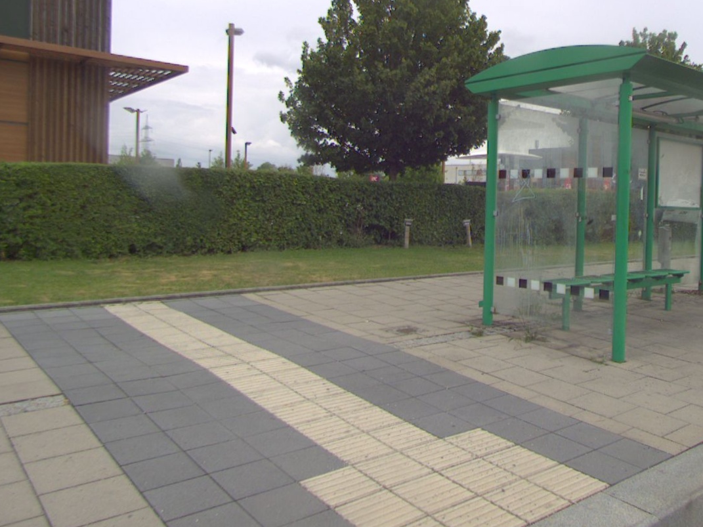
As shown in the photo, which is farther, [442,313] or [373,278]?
[373,278]

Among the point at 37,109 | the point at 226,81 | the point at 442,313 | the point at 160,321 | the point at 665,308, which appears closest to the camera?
the point at 160,321

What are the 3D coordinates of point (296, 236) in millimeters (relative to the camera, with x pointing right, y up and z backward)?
(-999, 499, -12455)

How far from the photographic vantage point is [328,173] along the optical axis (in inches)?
499

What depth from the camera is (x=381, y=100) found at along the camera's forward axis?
40.5ft

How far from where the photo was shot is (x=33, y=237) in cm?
1004

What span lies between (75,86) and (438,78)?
857 centimetres

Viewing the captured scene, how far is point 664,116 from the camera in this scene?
7435 mm

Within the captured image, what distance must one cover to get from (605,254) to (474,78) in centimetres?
756

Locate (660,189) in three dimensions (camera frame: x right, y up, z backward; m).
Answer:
(4.03, 0.92, -8.04)

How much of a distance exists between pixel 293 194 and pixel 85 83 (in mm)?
6878

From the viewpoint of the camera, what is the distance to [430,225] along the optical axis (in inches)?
553

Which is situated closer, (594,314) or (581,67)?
(581,67)

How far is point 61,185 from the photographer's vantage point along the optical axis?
10.0 meters

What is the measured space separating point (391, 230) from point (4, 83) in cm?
903

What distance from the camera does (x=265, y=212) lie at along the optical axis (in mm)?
11978

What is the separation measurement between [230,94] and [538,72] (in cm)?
1450

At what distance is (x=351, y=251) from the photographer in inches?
466

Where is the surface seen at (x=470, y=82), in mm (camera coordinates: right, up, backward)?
(1187, 1744, -6326)

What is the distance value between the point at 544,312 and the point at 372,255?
15.9 feet

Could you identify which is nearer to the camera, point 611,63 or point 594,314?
point 611,63

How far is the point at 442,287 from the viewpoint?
852 cm

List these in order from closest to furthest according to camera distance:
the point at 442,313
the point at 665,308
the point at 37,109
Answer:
1. the point at 442,313
2. the point at 665,308
3. the point at 37,109
